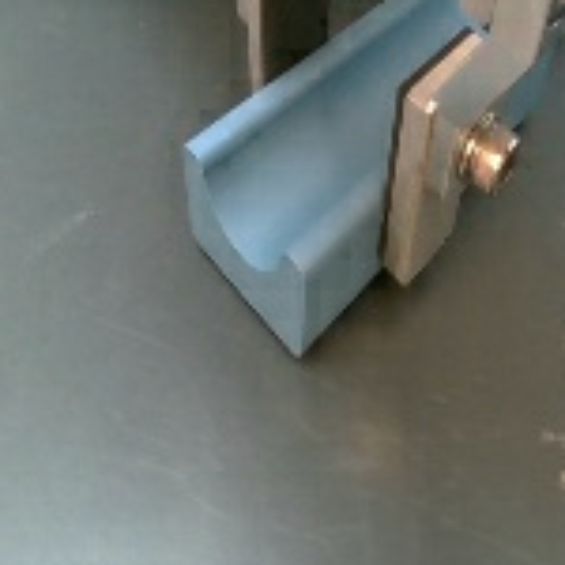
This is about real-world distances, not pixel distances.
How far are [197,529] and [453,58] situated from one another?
83 millimetres

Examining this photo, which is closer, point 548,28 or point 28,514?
point 548,28

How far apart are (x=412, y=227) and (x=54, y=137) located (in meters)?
0.105

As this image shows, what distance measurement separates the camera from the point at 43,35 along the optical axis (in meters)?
0.192

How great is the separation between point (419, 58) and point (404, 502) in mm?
87

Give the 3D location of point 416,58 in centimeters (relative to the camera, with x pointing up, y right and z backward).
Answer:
(4.4, 3.5, -15.5)

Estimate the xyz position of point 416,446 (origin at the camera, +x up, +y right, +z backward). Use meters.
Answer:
(-0.026, 0.028, -0.124)

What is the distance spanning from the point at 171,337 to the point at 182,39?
89 millimetres

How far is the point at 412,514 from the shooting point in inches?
4.58

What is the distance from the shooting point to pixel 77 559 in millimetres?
111

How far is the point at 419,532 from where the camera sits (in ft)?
0.376

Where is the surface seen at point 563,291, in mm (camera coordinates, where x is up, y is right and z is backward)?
(-2, 71, -145)

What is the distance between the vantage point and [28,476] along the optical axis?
0.391ft

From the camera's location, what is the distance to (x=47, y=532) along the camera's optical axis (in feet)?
0.373

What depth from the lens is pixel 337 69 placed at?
0.142 metres

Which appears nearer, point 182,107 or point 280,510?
point 280,510

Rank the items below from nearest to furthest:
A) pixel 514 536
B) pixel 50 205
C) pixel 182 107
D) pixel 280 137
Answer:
pixel 514 536 → pixel 280 137 → pixel 50 205 → pixel 182 107

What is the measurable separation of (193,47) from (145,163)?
4.2cm

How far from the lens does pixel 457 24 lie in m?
0.163

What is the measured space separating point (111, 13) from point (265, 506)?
0.459 feet

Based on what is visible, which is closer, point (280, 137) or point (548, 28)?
point (548, 28)

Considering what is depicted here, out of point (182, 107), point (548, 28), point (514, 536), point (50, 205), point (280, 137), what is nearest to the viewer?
point (548, 28)

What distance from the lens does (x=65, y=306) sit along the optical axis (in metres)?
0.140
